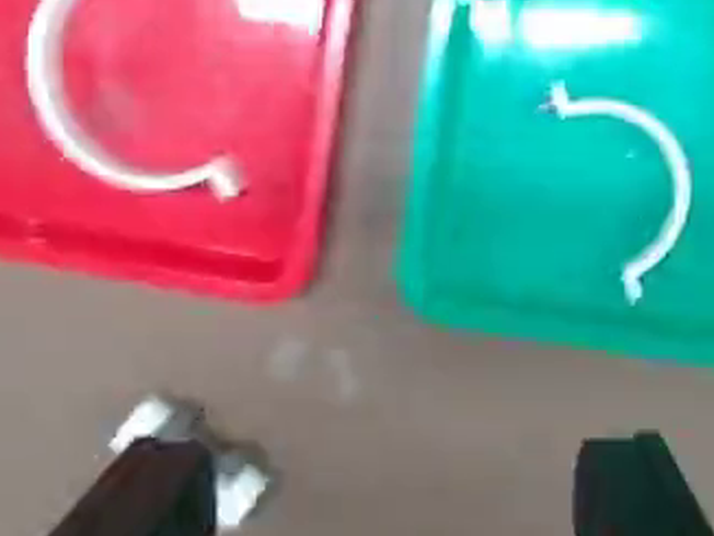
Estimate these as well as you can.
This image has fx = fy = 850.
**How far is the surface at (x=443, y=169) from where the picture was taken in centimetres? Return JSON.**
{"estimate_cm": 55.9}

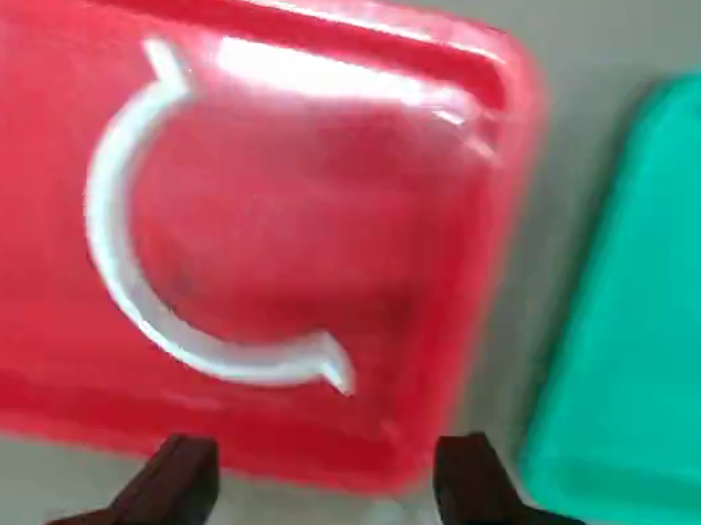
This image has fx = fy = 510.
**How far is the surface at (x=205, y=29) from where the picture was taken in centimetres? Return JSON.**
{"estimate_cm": 25.5}

